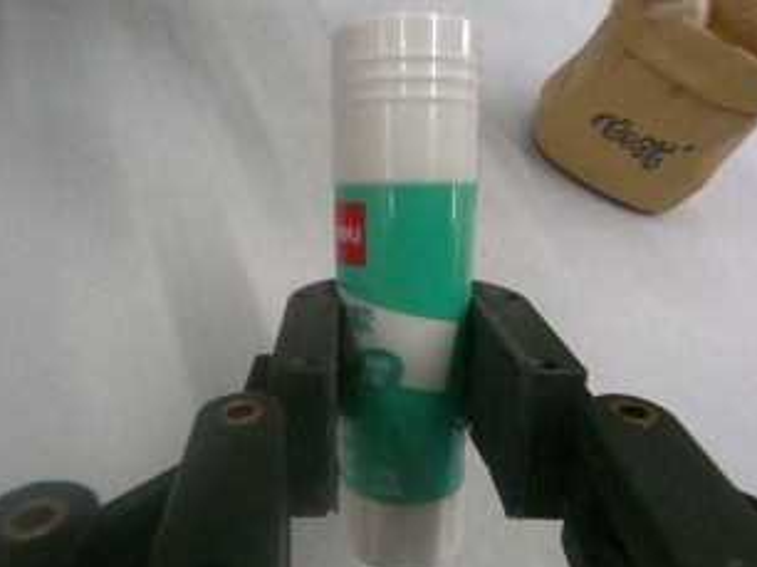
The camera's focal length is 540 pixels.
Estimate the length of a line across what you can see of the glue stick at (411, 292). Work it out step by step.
True size ≈ 2.3 cm
Endpoints: (340, 292), (471, 292)
Size in pixels = 471 − 340 = 131 px
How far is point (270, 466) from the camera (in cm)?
6.0
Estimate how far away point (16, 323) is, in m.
0.159
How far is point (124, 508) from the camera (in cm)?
6.5
